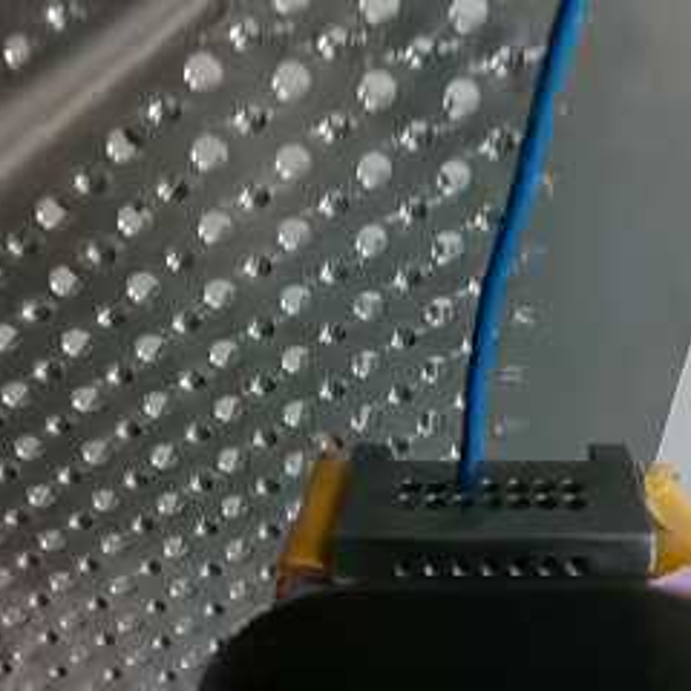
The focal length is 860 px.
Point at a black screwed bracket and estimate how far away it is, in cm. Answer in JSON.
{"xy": [551, 525], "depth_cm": 11.1}
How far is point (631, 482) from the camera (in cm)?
12.0
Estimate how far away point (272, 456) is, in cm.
26.8
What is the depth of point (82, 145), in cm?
21.1
